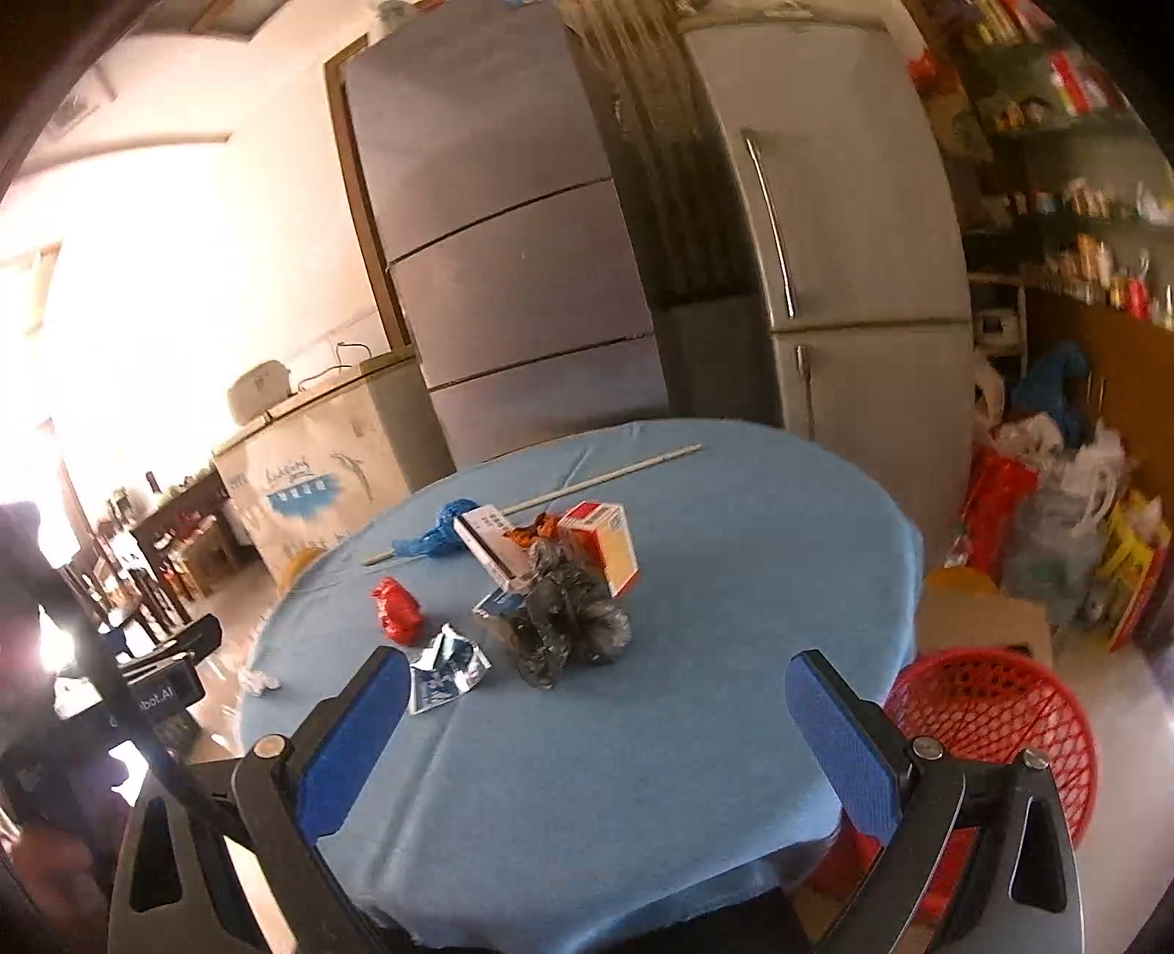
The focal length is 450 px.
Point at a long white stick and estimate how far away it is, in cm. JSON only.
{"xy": [642, 465], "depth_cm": 69.4}
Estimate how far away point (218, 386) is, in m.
1.992
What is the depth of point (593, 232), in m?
0.786
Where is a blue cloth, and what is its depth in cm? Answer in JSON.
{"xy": [617, 803], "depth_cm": 24.5}
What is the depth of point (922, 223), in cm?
61.2
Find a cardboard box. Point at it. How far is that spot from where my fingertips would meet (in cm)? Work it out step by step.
Where the fingertips would meet: pixel (598, 639), depth ~ 12.9 cm
Cardboard box: pixel (593, 528), depth ~ 39.6 cm
Ahead = object depth - fingertip depth = 39.6 - 12.9 = 26.7 cm
Right of the fingertips ~ -0.2 cm
Down from the fingertips ~ -2.5 cm
Distance = sqrt(ahead**2 + right**2 + down**2) = sqrt(26.7**2 + (-0.2)**2 + (-2.5)**2) = 26.8 cm
